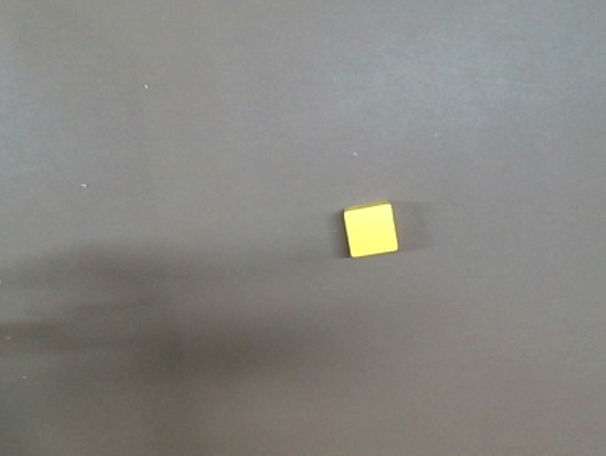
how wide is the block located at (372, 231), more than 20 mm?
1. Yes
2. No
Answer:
1
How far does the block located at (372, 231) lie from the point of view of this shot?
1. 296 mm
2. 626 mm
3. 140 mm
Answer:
2
